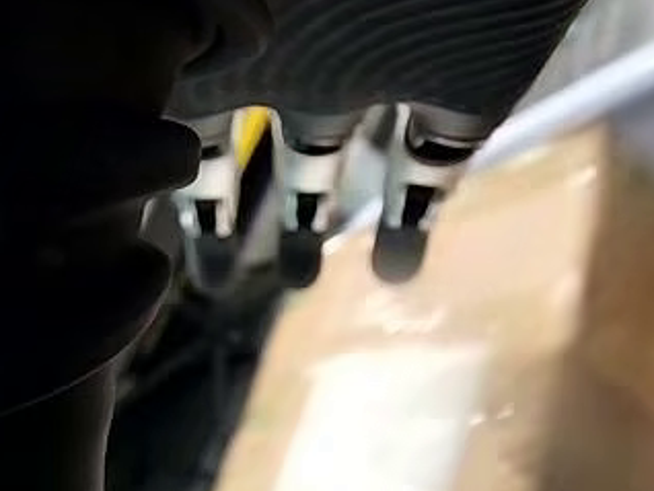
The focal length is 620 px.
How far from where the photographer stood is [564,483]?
15.2 centimetres

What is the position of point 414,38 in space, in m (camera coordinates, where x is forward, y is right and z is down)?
(0.089, 0.011, -0.026)

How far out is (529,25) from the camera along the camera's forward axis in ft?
0.29

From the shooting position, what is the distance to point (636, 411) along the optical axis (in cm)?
17.7

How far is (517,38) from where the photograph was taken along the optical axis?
9.2cm

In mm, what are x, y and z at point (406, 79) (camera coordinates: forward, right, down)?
(99, 11, -24)

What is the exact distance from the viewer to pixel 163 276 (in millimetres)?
73

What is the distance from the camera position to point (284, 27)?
0.09 meters

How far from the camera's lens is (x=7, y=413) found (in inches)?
2.14

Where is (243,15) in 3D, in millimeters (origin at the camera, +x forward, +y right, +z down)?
(69, -9, -24)

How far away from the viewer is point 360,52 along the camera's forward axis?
9.2cm

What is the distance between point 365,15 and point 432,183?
0.06 metres

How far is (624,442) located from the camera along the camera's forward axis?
0.557 feet
